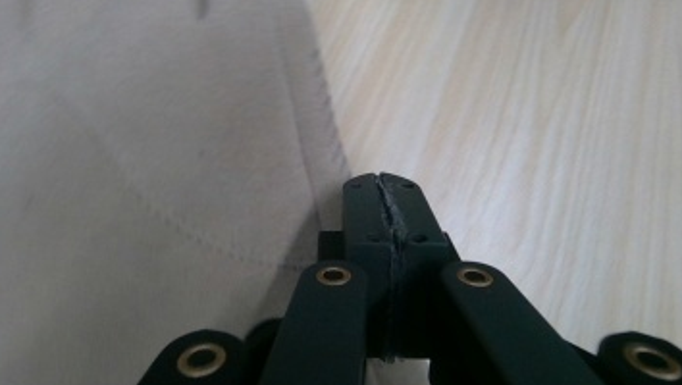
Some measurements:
<question>Which sits in front relative to the camera, point 496,291 or the glove at 145,145?</question>
<answer>point 496,291</answer>
<question>20 centimeters: is point 536,222 farther than that from the camera?</question>
<answer>nope</answer>
<question>How far is point 609,149 from me, looking through this camera?</question>
<answer>15.6 centimeters</answer>
<question>Tell me the distance from the viewpoint to point 621,195.</question>
<answer>14.9 centimeters</answer>
